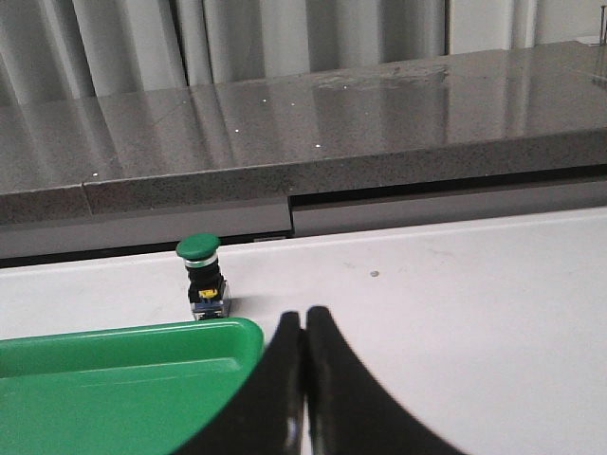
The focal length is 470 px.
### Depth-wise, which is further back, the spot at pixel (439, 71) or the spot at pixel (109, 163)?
The spot at pixel (439, 71).

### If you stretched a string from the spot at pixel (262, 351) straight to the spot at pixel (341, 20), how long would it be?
86.9 cm.

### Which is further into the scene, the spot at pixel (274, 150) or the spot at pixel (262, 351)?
The spot at pixel (274, 150).

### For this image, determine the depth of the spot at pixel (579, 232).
50.4 cm.

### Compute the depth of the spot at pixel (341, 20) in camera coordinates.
103.4 cm.

